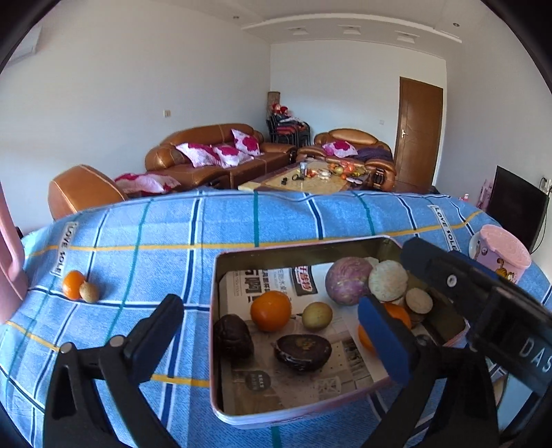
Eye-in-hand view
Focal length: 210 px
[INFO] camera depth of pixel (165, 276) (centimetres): 22
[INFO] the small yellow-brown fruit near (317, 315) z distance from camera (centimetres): 17
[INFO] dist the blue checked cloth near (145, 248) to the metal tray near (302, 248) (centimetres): 20
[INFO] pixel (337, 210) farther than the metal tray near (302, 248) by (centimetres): 6
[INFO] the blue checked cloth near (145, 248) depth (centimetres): 24
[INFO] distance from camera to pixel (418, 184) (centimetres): 340
